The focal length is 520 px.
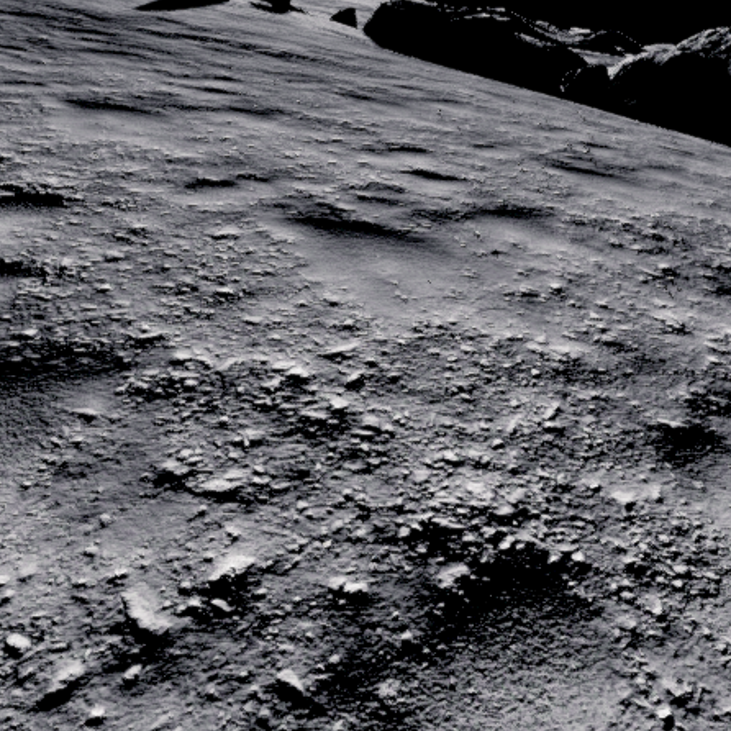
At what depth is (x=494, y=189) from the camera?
545 cm

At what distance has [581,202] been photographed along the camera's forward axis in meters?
5.43

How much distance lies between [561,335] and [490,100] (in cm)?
921

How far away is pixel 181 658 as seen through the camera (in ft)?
4.95

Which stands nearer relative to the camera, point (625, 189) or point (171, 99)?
point (625, 189)

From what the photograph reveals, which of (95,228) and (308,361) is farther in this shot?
(95,228)

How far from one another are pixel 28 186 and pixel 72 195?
37 centimetres

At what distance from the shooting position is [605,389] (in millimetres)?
2672

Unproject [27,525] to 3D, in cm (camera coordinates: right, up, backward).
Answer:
(-108, -51, -182)

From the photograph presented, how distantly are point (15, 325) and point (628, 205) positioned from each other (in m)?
5.63

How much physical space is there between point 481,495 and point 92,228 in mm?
3137

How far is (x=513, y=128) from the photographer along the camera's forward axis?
8.32 metres

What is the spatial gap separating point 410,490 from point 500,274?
86.0 inches

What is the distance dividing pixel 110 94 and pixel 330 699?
763 centimetres

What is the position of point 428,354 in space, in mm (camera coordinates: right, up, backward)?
(349, 60, -2795)

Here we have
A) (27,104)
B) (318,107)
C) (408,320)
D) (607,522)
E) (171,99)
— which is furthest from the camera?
(318,107)

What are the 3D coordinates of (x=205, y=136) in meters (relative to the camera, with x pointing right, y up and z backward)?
(-1.69, 2.47, -5.80)

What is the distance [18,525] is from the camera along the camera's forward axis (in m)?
1.82

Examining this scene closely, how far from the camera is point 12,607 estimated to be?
63.2 inches

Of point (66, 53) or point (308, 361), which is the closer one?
point (308, 361)

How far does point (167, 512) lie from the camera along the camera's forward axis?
6.20 ft

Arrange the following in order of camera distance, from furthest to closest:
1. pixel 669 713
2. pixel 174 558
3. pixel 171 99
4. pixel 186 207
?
pixel 171 99 → pixel 186 207 → pixel 174 558 → pixel 669 713

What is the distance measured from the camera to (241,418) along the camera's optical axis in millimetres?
2292
